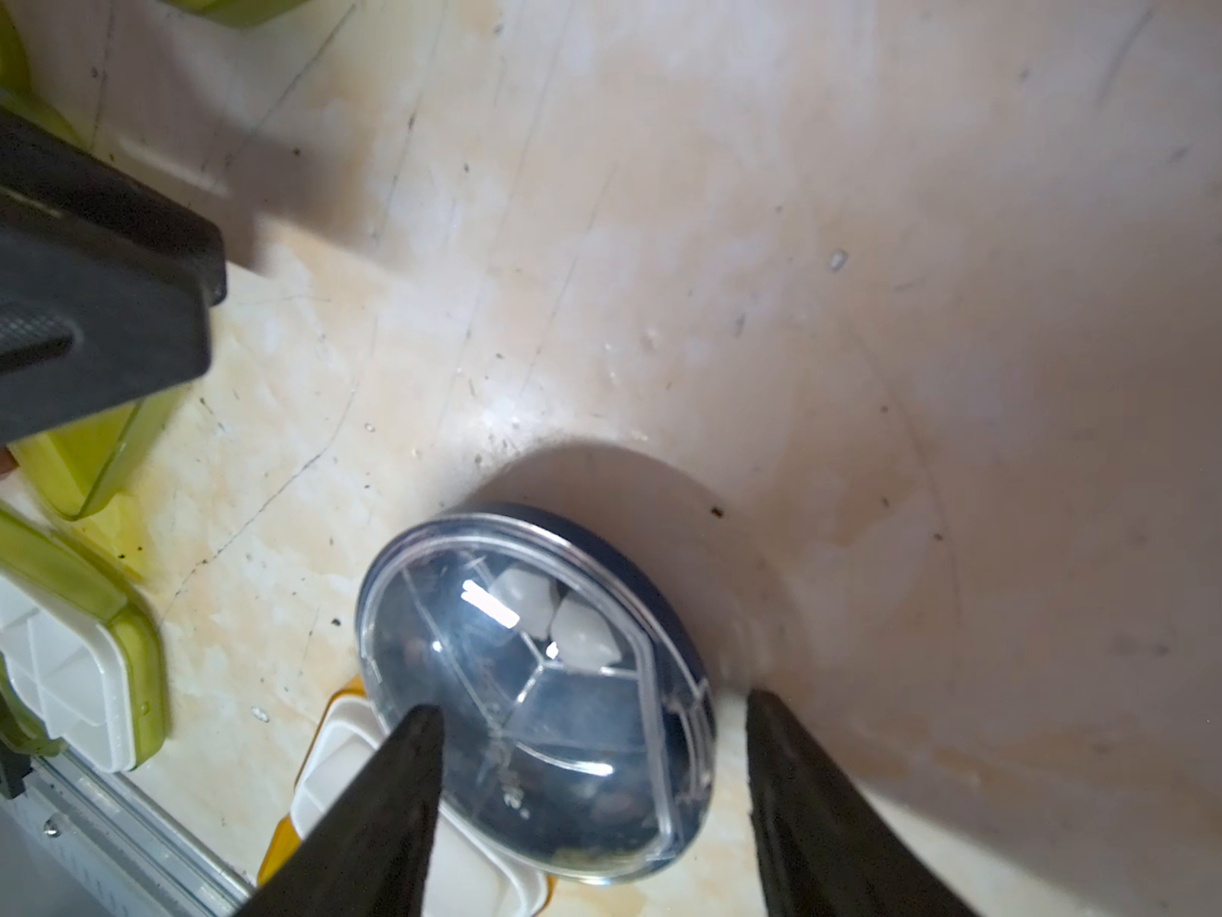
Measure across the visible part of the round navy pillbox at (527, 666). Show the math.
Real size: about 7.4 cm
Edges: (421, 523), (673, 862)
Size in pixels = sqrt((673 - 421)^2 + (862 - 523)^2) = 422 px
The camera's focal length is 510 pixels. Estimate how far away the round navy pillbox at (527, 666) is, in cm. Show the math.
Depth = focal length * real size / size in pixels = 510 * 7.4 / 422 = 8.9 cm
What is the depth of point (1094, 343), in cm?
6.5
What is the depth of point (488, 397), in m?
0.102
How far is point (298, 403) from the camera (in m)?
0.122
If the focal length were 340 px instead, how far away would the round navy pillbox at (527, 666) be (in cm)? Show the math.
Depth = focal length * real size / size in pixels = 340 * 7.4 / 422 = 6.0 cm
